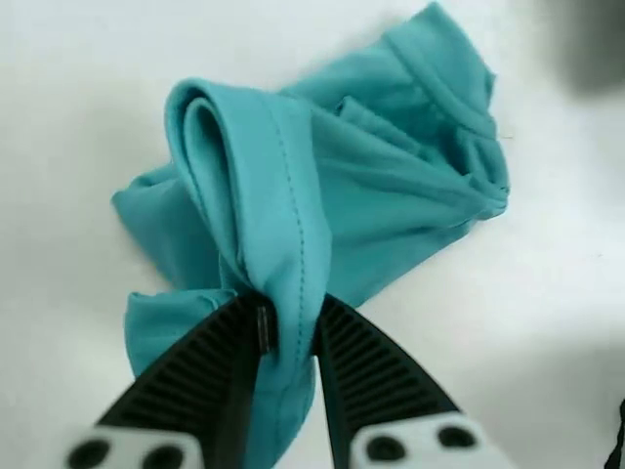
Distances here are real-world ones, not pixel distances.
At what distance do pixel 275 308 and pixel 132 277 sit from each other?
149 millimetres

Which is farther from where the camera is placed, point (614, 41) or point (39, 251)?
point (39, 251)

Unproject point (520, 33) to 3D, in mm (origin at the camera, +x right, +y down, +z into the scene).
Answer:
(97, -94, 207)

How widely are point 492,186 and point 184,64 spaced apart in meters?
0.16

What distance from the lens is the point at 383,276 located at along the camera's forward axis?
22.0 cm

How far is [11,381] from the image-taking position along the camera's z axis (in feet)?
0.85

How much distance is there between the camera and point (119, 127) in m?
0.22

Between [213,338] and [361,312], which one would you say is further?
[361,312]

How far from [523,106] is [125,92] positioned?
0.20m

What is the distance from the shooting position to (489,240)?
9.10 inches

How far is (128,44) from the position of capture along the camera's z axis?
213 millimetres

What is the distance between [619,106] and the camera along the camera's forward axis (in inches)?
8.38

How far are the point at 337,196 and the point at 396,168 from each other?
0.03 metres

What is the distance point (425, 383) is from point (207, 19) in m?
0.19

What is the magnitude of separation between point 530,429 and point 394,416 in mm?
223

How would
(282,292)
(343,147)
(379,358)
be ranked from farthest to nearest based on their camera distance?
(343,147) > (282,292) > (379,358)

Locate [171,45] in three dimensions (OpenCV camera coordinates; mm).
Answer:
(-68, -91, 213)

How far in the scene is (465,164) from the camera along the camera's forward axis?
8.09 inches

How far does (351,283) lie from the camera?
8.54 inches

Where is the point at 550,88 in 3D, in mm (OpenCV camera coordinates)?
(114, -70, 212)

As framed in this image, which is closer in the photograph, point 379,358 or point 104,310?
point 379,358

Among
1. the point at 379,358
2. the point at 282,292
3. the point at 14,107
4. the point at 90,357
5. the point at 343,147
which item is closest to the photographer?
the point at 379,358

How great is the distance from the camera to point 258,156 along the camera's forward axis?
11.9cm
